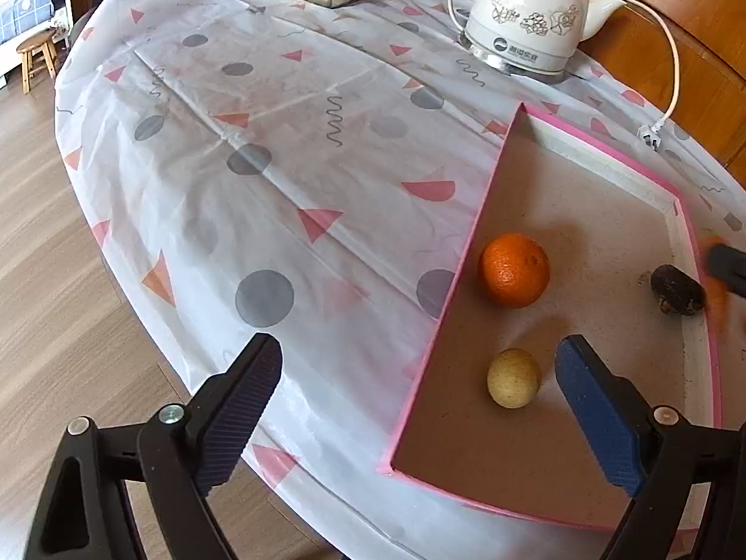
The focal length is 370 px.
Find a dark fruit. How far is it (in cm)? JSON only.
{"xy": [675, 290], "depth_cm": 20.3}
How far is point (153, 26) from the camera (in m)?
0.326
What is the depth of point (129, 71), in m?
0.259
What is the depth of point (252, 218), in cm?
19.4
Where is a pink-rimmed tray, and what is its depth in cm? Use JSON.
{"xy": [605, 219], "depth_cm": 27.2}
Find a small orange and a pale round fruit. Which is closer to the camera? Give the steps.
Small orange: pixel (515, 268), depth ≈ 17.3 cm
Pale round fruit: pixel (515, 371), depth ≈ 14.9 cm
Compare the depths: 14.9 < 17.3
Closer: pale round fruit
